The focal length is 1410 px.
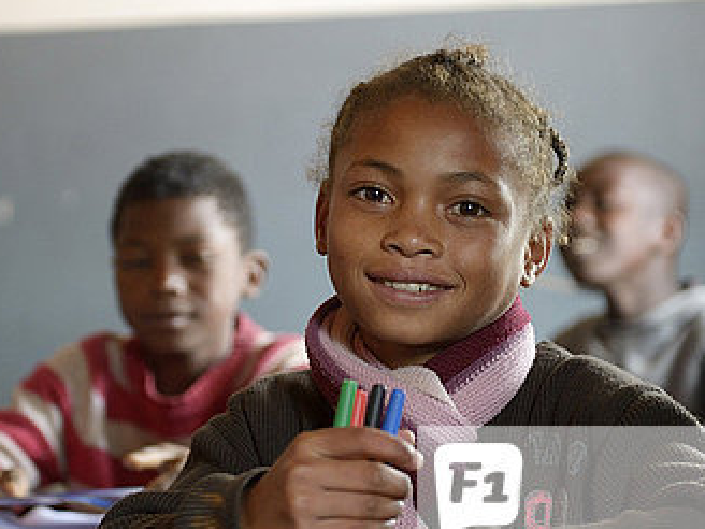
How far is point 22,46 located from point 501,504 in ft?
9.05

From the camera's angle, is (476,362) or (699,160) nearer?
(476,362)

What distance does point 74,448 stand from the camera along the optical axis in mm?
2278

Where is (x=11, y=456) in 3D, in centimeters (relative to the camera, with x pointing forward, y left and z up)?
(215, 52, -30)

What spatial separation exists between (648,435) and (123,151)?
103 inches

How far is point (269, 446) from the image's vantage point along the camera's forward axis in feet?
3.97

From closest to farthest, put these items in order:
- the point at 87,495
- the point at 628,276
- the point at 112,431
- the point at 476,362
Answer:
the point at 476,362, the point at 87,495, the point at 112,431, the point at 628,276

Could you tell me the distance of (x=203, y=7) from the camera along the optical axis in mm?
3618

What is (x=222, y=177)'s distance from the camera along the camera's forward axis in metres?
2.56

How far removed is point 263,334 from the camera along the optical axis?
2452 mm

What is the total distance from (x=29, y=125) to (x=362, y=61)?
87cm

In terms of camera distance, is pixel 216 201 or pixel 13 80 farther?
pixel 13 80

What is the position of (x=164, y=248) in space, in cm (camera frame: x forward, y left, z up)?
(242, 32, 3)

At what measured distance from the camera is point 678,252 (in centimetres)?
339

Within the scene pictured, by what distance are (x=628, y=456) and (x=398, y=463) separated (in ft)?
0.86

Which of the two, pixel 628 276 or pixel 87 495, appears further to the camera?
pixel 628 276

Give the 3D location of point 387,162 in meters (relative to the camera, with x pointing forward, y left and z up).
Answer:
(1.20, -0.03, 0.09)

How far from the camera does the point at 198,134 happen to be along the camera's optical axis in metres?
3.56

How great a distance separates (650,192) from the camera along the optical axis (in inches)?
135

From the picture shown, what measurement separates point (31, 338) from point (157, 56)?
0.79 m

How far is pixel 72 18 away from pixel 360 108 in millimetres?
2536

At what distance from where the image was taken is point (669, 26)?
3.44 meters

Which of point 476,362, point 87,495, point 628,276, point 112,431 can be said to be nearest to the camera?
point 476,362
